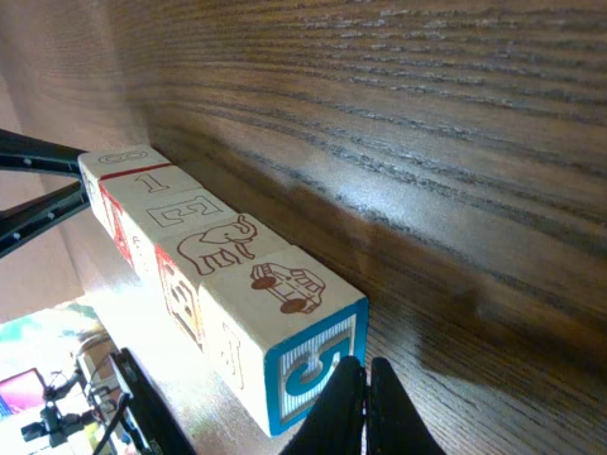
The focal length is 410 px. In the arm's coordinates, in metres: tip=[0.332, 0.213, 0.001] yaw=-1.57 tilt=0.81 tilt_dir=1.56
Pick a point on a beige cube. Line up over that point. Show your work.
Beige cube: at (285, 314)
Where the gripper would land: (393, 354)
Offset right in the image ≈ -0.016 m
Offset up in the image ≈ 0.014 m
Image right, in the arm's axes = (cos(yaw), sin(yaw)) = (cos(-1.57), sin(-1.57)) = (0.001, -1.000)
Image up, in the arm's axes = (-sin(yaw), cos(yaw)) = (1.000, 0.001)
Move = offset right * image right + offset up * image up = -0.016 * (0.001, -1.000) + 0.014 * (1.000, 0.001) = (0.014, 0.016) m
Goal = tip + move = (0.332, 0.213) + (0.014, 0.016) = (0.346, 0.229) m
Distance to move = sqrt(0.014^2 + 0.016^2) = 0.021 m
Already lined up (within 0.02 m)? 0.021 >= 0.02, so no
